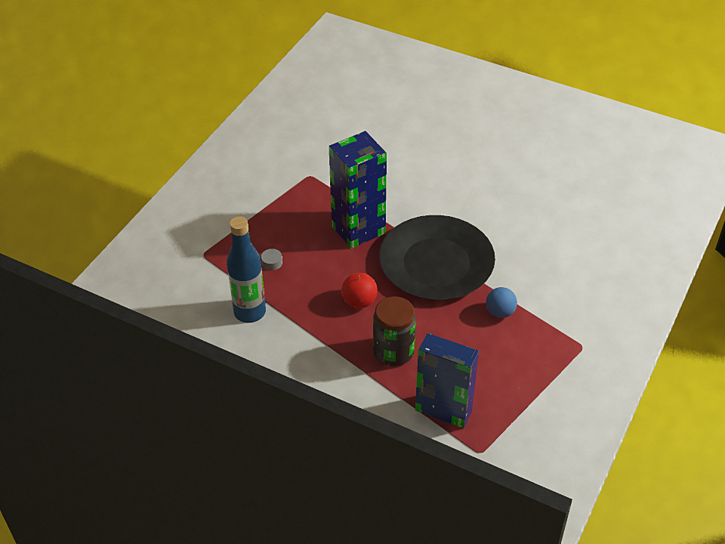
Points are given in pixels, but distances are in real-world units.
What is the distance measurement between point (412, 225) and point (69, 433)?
788 mm

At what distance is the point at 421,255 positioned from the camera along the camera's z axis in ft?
7.00

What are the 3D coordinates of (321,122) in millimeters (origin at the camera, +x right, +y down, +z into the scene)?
(-90, -326, 2413)

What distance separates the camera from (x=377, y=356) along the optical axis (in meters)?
1.96

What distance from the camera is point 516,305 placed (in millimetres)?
2010

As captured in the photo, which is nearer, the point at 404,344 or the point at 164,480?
the point at 164,480

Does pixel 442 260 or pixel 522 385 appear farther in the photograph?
pixel 442 260

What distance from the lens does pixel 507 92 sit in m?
2.48

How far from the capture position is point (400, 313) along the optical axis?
189.4cm

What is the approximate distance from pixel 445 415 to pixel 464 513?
0.55 m

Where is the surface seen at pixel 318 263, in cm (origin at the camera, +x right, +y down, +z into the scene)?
(-8.5, -1.7, 212.9)

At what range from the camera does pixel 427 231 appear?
2.17 metres

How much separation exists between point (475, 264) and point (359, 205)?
250mm

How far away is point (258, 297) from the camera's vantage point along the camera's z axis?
1994 millimetres

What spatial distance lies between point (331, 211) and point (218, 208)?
243 millimetres

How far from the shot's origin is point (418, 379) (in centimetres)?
182.7

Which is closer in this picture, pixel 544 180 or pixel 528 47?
pixel 544 180

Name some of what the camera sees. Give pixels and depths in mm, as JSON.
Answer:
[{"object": "plate", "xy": [436, 257], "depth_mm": 2132}, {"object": "box", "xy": [358, 189], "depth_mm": 2048}]
